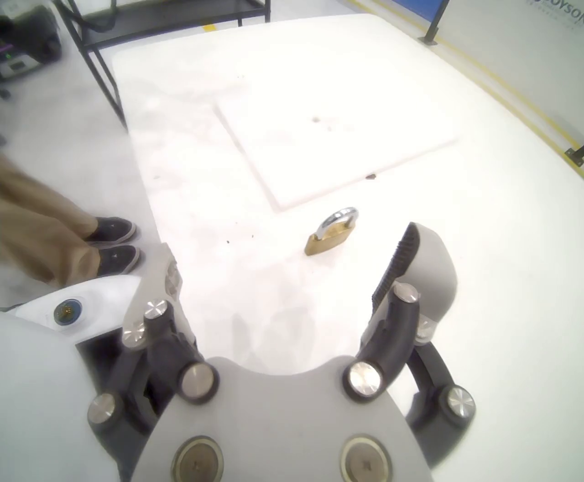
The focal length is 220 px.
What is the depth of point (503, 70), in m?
1.445
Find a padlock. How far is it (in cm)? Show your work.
Pixel: (331, 232)
Opposite edges: (309, 256), (356, 209)
Size in pixels = √((356 - 309)² + (256 - 209)²) = 66 px
Actual size ≈ 6.2 cm
Distance from the camera = focal length × actual size / size in pixels = 220 × 6.2 / 66 = 20.7 cm
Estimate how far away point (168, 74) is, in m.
0.326
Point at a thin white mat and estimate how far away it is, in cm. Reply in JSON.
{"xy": [329, 133], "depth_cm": 28.9}
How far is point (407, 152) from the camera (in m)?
0.287
